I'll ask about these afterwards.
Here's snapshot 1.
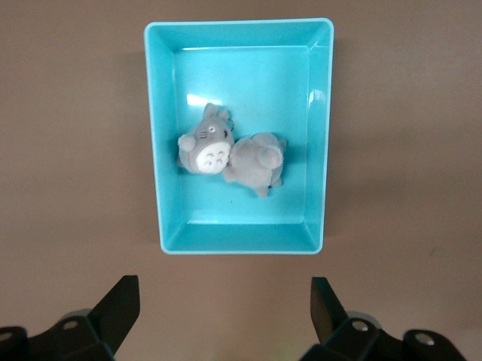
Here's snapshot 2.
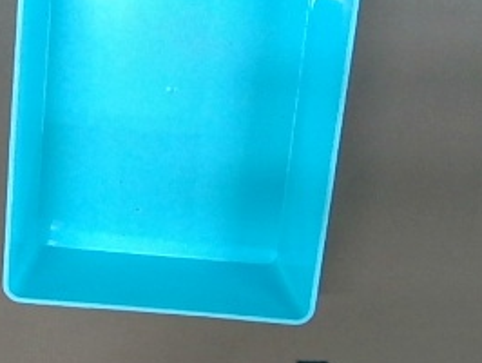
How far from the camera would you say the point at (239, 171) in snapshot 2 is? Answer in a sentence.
That's 63.2 cm.
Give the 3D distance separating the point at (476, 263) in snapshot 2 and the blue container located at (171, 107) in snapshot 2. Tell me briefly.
31.5 cm or so.
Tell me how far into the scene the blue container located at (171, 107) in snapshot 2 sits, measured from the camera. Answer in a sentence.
It's roughly 60.8 cm from the lens.
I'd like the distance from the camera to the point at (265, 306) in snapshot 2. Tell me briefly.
Roughly 57.9 cm from the viewpoint.
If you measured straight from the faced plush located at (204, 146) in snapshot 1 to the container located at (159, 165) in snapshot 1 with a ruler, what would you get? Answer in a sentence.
I'd say 7.0 cm.
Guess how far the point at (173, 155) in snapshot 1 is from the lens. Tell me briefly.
Estimated at 48.3 cm.
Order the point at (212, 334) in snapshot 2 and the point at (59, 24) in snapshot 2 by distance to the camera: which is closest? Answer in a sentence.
The closer one is the point at (59, 24) in snapshot 2.
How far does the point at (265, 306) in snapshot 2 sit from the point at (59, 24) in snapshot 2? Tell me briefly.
Roughly 28.9 cm in a straight line.
